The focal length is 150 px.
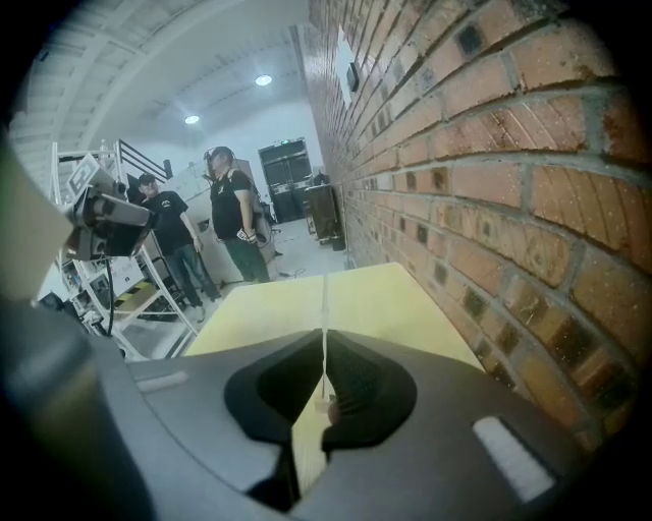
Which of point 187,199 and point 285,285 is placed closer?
point 285,285

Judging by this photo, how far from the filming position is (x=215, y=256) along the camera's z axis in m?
1.968

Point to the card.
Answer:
[325,316]

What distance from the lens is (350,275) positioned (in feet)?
1.569

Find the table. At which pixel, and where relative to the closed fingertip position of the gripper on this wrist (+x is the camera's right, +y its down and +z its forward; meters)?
(387, 300), offset (0.152, 0.055, 0.240)

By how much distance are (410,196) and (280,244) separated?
11.111 ft

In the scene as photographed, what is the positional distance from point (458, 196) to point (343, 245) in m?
2.334

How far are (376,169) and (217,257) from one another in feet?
7.701

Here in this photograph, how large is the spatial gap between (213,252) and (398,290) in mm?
2425

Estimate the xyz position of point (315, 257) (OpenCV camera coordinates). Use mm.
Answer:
(-197, 33, 2499)

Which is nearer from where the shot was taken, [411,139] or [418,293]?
[411,139]

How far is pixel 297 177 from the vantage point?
16.168 ft

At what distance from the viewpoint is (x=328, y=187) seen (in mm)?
2447

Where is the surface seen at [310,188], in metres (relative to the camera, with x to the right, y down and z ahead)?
(-0.284, -1.116, 2.416)

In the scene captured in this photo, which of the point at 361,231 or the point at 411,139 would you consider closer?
the point at 411,139

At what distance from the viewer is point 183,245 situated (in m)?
1.644

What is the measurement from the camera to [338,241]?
8.251 ft

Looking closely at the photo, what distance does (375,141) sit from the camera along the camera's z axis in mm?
431

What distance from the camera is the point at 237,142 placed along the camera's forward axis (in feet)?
13.649
